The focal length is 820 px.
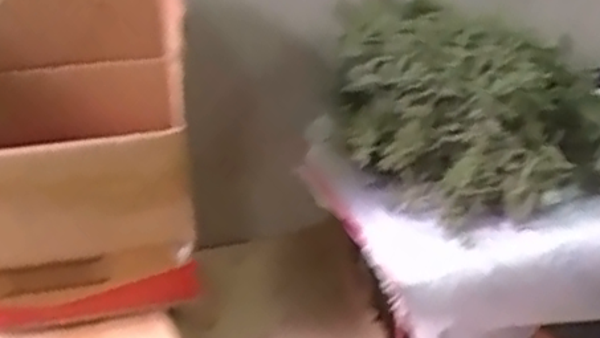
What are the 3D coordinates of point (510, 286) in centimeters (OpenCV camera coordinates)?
(26.3, 14.7, 103.0)

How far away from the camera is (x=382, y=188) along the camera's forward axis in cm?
114.7

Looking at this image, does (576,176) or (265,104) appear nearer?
(576,176)

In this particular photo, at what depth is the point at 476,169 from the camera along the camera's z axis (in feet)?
3.485

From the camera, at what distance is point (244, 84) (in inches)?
55.16

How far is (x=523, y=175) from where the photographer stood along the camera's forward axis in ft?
3.440

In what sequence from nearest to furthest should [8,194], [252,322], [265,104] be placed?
1. [8,194]
2. [252,322]
3. [265,104]

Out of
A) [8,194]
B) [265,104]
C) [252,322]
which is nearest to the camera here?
[8,194]

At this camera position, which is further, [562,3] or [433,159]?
[562,3]

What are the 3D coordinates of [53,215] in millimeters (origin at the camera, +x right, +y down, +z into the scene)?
(-310, 58, 1037)

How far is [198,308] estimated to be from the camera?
1.296m

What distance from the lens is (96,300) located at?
111.8 cm

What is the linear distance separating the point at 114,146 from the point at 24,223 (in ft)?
0.511

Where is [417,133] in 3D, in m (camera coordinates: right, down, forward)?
(0.157, -0.048, 1.094)

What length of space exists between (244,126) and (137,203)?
396 millimetres

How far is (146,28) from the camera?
1.298 metres

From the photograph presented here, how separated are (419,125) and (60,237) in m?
0.490

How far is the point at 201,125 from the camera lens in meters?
1.325

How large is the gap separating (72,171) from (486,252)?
52.6 centimetres

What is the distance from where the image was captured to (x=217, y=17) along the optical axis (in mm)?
1311

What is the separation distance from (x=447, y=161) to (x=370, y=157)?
0.103m

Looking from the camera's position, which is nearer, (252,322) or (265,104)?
(252,322)

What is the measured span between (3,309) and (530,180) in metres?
0.696
